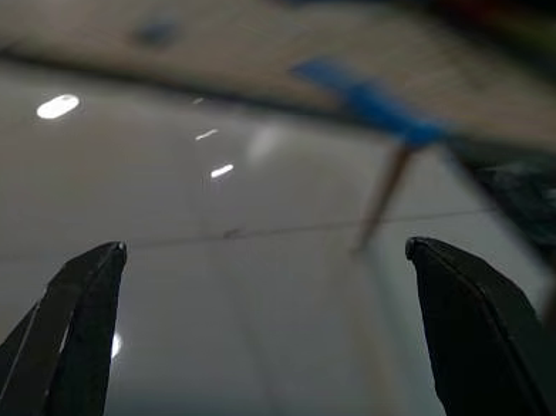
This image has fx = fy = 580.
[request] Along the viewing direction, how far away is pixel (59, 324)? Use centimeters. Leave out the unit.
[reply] 7.8
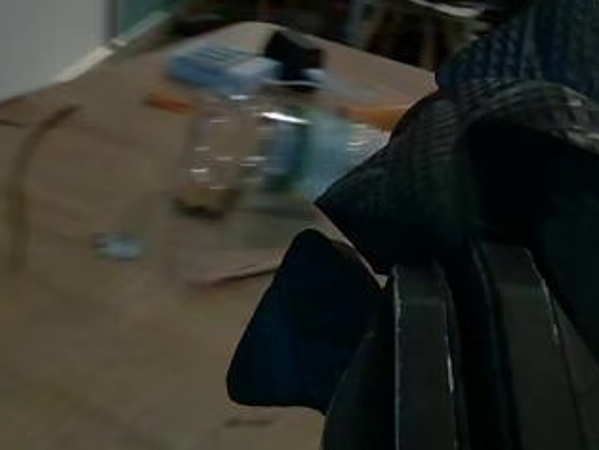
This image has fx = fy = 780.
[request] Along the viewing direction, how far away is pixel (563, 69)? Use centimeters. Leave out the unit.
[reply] 13.9
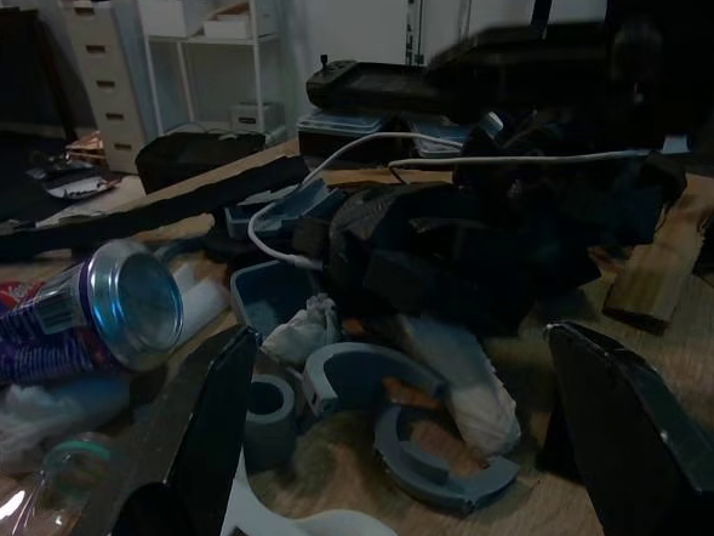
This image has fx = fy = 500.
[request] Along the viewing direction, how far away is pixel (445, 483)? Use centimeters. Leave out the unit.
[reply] 19.4
